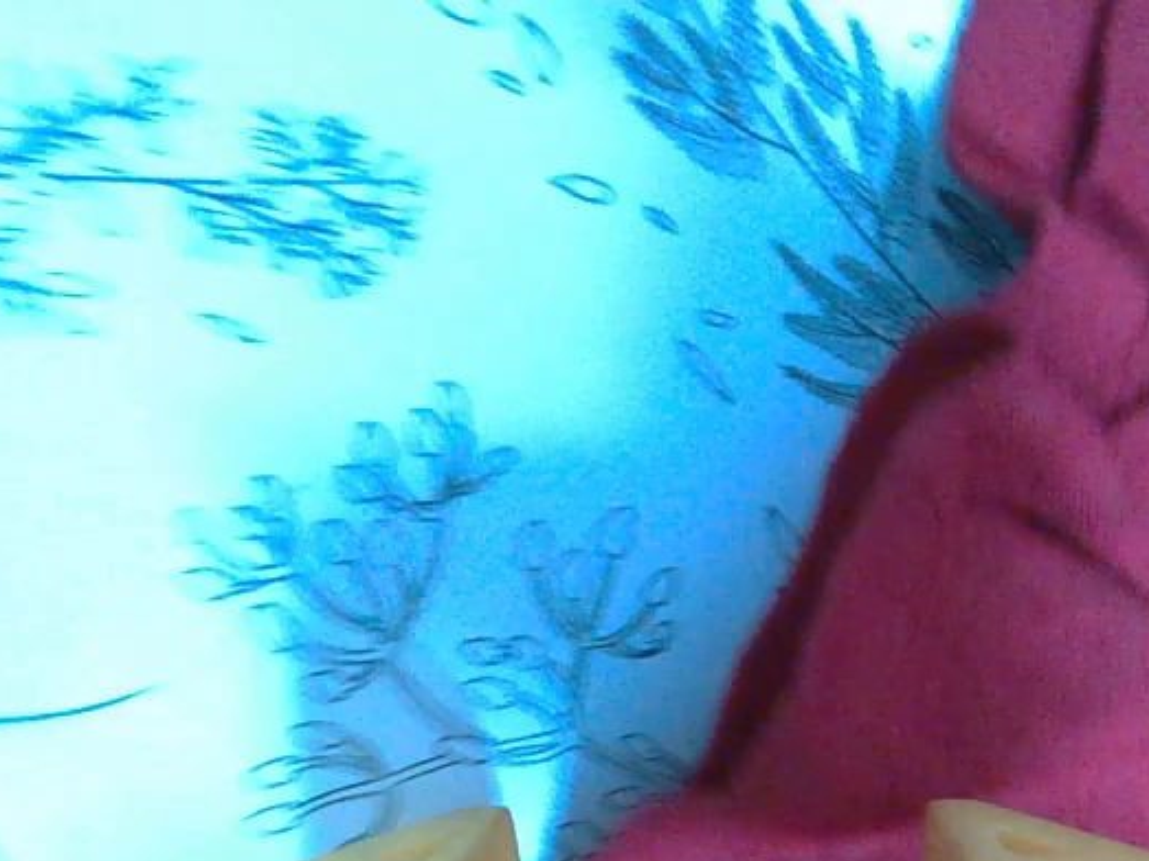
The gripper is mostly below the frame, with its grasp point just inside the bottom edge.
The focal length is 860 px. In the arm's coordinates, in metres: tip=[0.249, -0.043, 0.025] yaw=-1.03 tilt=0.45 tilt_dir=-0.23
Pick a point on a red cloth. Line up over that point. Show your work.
Red cloth: pixel (1092, 552)
Where the gripper would land: (686, 792)
Gap right in the picture ≈ 0.054 m
Gap up in the picture ≈ 0.027 m
Picture right, in the arm's axes = (cos(yaw), sin(yaw)) = (cos(-1.03), sin(-1.03)) = (0.515, -0.857)
Picture up, in the arm's axes = (-sin(yaw), cos(yaw)) = (0.857, 0.515)
Move = gap right * picture right + gap up * picture up = 0.054 * (0.515, -0.857) + 0.027 * (0.857, 0.515) = (0.051, -0.032) m
Target = tip + move = (0.249, -0.043) + (0.051, -0.032) = (0.300, -0.075) m
Distance to move = sqrt(0.051^2 + (-0.032)^2) = 0.060 m
Lined up already (within 0.02 m)? 0.060 >= 0.02, so no
